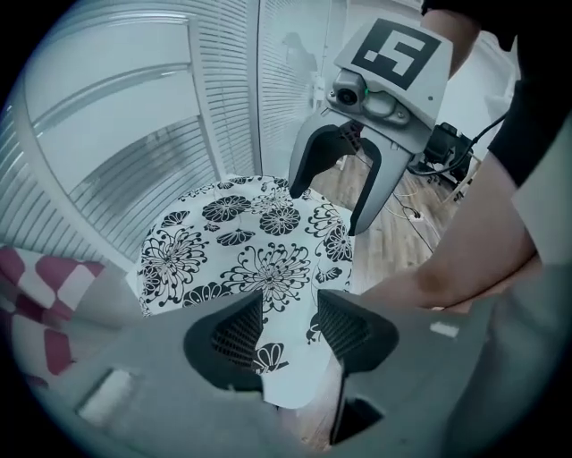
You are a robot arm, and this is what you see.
Where along the depth axis is point (399,195), counting from the camera? [inches] Digits only.
45.8
Who's farther from the camera here, point (253,288) or point (283,215)?
point (283,215)
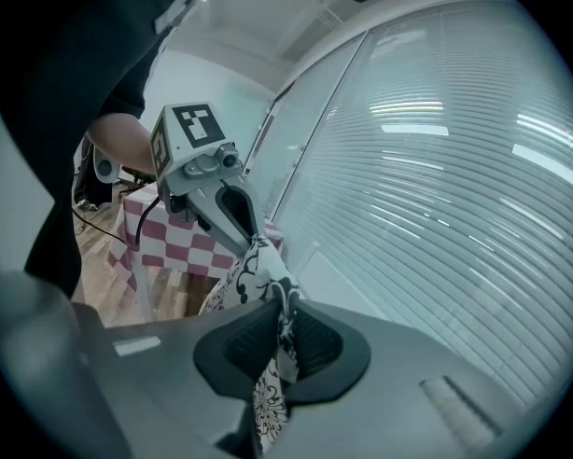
Where along the depth axis is point (400,122), counting from the camera? [inches] Digits only.
11.3
Who's farther from the camera here, point (322,281) or point (185,297)?
point (185,297)
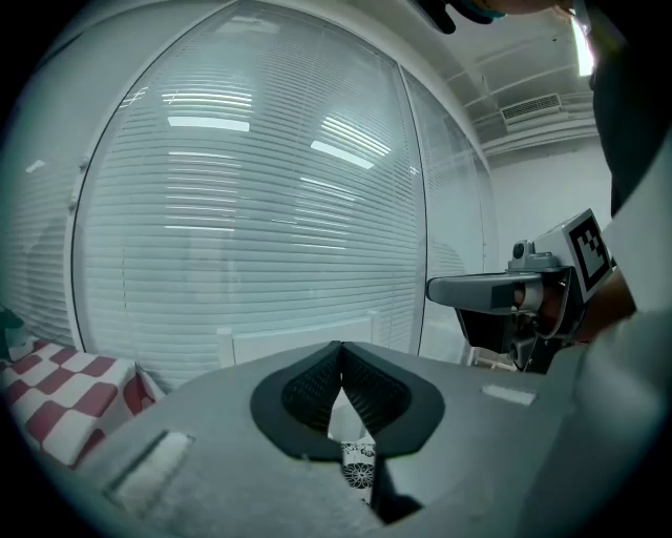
Where along the depth axis is point (219,254), counting from the camera? [inches] Digits only.
11.1
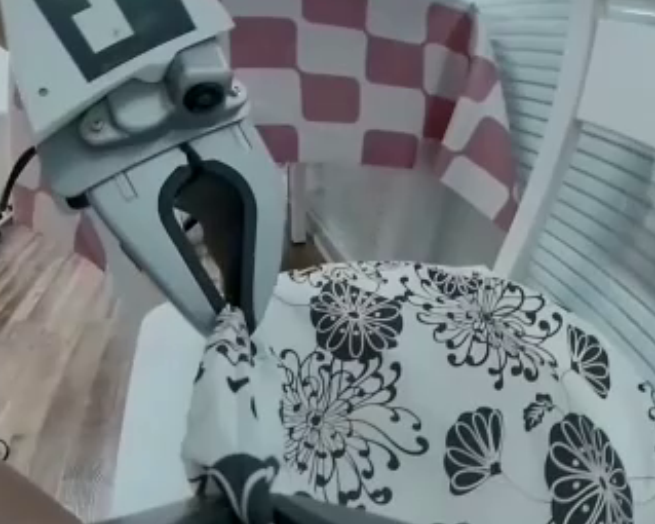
Where along the depth axis is point (144,444), counting from the camera? [inches] Digits only.
5.4
